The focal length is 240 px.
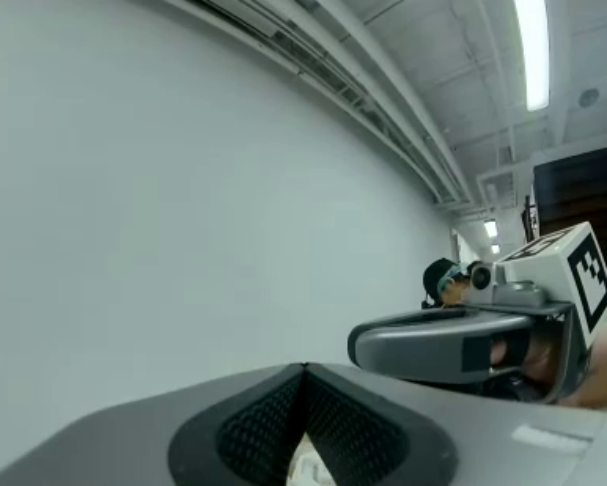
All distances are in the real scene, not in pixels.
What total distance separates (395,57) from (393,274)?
5.228 ft

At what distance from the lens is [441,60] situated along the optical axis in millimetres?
1355

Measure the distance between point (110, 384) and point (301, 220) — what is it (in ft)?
3.135

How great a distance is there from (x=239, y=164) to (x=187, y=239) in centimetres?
38.8

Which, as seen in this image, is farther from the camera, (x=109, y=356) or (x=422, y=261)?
(x=422, y=261)

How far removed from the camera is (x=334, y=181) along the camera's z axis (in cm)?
136.0

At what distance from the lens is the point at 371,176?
170.9 cm

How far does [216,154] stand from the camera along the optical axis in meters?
0.872

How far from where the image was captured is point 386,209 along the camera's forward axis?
5.813 feet

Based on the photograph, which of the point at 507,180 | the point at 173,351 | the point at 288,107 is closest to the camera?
the point at 173,351

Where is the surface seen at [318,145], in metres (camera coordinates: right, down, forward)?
(0.085, -0.568, 1.330)

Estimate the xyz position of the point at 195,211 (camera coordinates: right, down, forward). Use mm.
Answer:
(-371, -110, 780)

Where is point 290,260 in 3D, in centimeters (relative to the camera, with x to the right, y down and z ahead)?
(-5.9, 7.5, 102.9)

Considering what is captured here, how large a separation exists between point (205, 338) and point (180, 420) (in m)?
0.762

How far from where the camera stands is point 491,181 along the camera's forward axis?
2.416 metres

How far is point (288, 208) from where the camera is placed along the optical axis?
1.078 m

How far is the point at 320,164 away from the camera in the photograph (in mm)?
1302

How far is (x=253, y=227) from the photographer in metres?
0.932

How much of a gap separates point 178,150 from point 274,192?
1.412 ft

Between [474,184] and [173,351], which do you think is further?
[474,184]

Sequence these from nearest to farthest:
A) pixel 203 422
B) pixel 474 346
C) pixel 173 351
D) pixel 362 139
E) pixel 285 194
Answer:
pixel 203 422, pixel 474 346, pixel 173 351, pixel 285 194, pixel 362 139

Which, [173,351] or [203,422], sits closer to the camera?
[203,422]

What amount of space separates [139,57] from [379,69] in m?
1.310
